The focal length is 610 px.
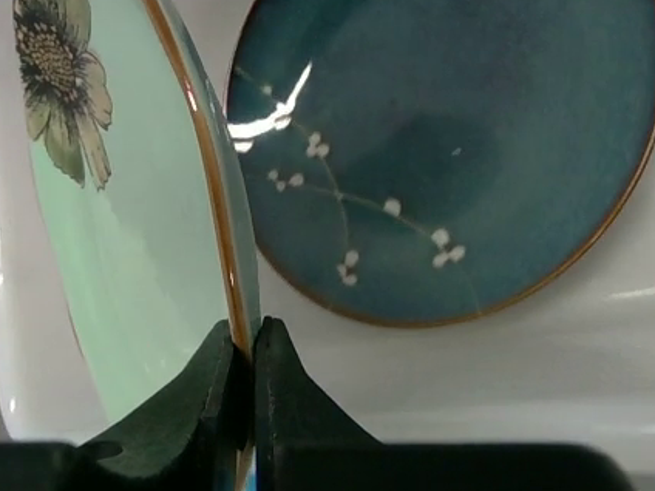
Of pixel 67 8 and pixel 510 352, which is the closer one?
pixel 67 8

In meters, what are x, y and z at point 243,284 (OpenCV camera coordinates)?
(-0.018, 0.008, 0.130)

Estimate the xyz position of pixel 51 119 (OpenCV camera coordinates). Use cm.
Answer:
(-9.5, -4.4, 20.3)

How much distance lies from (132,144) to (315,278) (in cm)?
17.4

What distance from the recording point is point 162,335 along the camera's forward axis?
196 mm

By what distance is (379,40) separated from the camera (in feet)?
1.00

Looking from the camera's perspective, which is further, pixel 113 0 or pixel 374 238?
pixel 374 238

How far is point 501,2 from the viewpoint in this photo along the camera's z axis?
0.28m

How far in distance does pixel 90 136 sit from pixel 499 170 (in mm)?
176

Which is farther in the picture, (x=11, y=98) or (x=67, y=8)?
(x=11, y=98)

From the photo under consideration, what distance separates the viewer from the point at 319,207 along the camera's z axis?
1.088 feet

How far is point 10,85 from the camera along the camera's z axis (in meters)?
0.33

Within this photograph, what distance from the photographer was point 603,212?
0.26 m

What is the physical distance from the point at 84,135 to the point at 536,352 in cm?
21.1

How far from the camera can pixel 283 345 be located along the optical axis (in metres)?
0.12

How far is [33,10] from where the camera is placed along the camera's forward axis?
18.4 cm

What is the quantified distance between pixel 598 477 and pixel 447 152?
268 millimetres

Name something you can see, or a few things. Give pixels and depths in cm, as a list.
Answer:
- teal plate (456, 94): 28.6 cm
